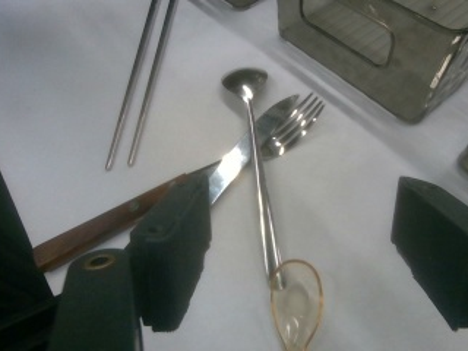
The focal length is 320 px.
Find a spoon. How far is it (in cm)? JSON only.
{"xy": [296, 299], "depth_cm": 17.2}
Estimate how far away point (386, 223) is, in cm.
19.3
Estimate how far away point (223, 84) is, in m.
0.252
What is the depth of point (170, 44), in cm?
29.1
